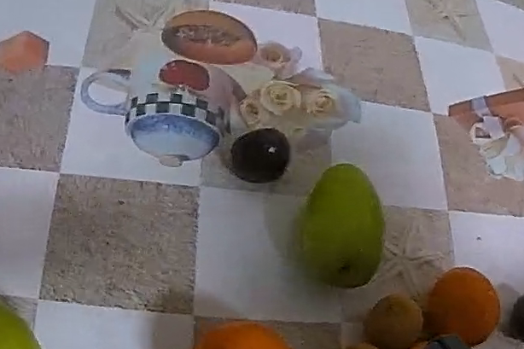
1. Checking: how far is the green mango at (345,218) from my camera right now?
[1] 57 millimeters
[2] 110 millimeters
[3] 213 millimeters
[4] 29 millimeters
[3]
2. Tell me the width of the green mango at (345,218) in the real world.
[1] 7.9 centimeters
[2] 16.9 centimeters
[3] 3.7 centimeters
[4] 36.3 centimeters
[3]
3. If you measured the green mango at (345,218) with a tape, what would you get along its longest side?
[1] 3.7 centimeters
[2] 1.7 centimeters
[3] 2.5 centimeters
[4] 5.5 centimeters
[4]
